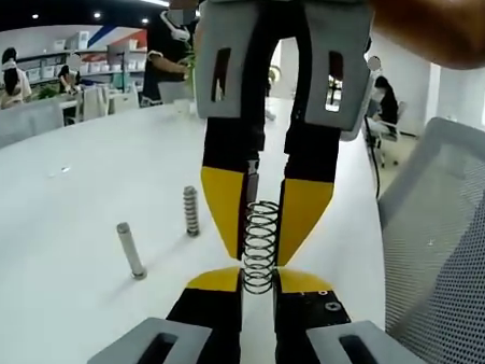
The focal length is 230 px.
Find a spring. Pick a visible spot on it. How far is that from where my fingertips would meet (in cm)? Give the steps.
Where the fingertips would meet: at (270, 270), depth ≈ 11.6 cm
Spring: at (259, 245), depth ≈ 10.4 cm
Forward = object depth − fingertip depth = 10.4 − 11.6 = -1.2 cm
Right of the fingertips ≈ -0.6 cm
Down from the fingertips ≈ -1.9 cm
Straight-line distance = √(forward² + right² + down²) = √((-1.2)² + (-0.6)² + (-1.9)²) = 2.3 cm
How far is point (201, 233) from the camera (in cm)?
24.2
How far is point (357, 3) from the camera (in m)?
0.080
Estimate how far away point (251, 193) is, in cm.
10.7
